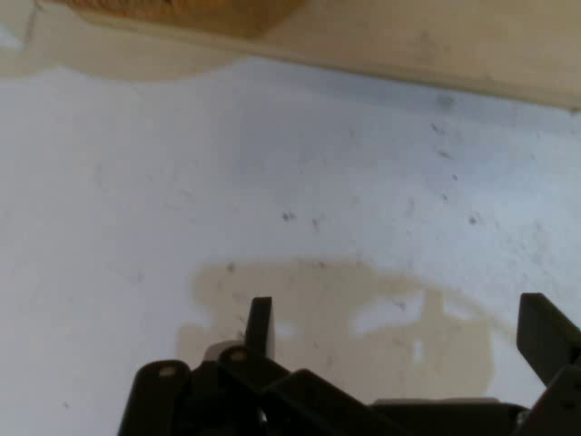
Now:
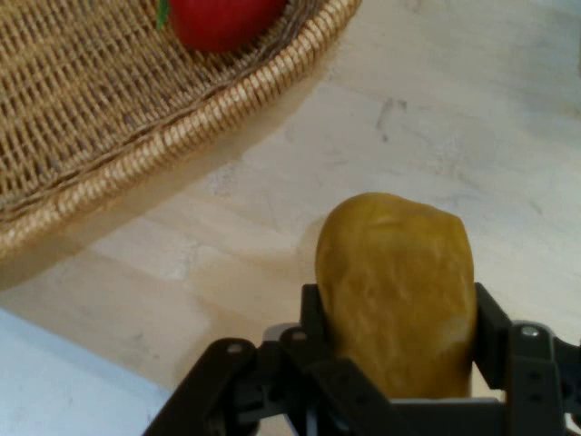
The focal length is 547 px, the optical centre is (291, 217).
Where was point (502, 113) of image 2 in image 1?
out of view
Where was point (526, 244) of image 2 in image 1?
out of view
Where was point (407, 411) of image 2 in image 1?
on the gripper
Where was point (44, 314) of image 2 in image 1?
[319, 55]
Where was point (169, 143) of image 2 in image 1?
out of view
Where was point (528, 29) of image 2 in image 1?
out of view
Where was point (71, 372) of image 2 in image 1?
[357, 102]
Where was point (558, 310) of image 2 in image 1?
out of view
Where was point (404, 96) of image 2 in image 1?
out of view
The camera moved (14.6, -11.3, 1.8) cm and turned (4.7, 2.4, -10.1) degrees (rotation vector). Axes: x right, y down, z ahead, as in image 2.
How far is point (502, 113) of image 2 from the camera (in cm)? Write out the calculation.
Match in image 1: out of view, so can't triangulate
Estimated depth ≈ 28.0 cm
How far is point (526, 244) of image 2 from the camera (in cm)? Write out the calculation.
Match in image 1: out of view, so can't triangulate
Estimated depth ≈ 26.9 cm
